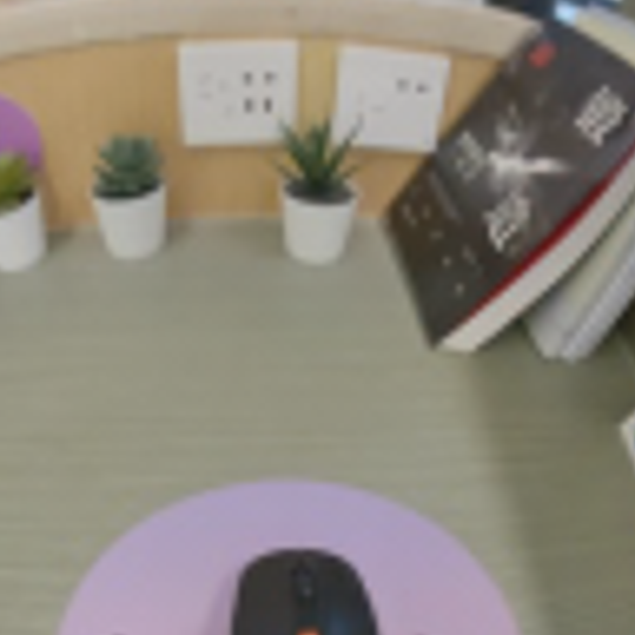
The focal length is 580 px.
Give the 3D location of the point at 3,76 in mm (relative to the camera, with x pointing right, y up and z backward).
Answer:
(-243, 210, -391)

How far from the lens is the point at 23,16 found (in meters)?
0.36

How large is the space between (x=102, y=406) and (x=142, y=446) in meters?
0.04

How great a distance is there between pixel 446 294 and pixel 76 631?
324 mm

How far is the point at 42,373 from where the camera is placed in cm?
36.1

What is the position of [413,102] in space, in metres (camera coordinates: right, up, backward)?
(0.082, 0.181, -0.456)

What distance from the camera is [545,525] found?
30.7 centimetres

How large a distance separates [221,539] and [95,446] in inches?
3.97

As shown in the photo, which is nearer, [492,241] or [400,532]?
[400,532]

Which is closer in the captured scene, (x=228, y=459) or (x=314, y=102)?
(x=228, y=459)

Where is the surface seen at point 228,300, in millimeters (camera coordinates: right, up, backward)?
(-66, 13, -431)

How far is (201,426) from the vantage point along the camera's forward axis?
34.0cm

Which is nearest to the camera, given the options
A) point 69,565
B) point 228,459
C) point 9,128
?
point 69,565

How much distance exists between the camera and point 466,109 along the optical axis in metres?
0.46

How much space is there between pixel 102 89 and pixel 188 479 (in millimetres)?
314

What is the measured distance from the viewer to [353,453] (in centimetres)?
33.5

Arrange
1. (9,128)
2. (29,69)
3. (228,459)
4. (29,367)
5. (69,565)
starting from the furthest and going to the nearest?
1. (9,128)
2. (29,69)
3. (29,367)
4. (228,459)
5. (69,565)

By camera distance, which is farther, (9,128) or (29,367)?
(9,128)

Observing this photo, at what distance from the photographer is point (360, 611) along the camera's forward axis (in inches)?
8.82

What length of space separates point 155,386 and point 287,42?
276mm

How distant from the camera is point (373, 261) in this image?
19.15 inches

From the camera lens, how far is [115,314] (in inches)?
16.15

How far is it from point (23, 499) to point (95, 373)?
0.337ft
